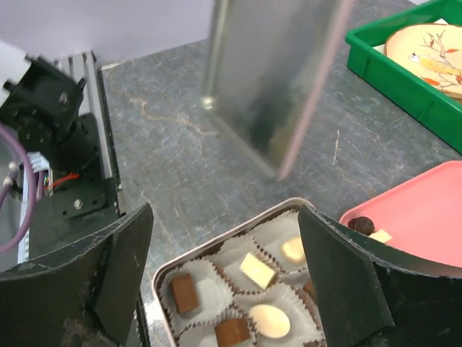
**Question:** If I add a logo on one half, which half keeps it off the part of the smooth pink tray seen at (419, 212), left or right?
**Answer:** left

**Question:** Because of the smooth pink tray seen at (419, 212), which side of the frame is the risky lane, right or left?
**Answer:** right

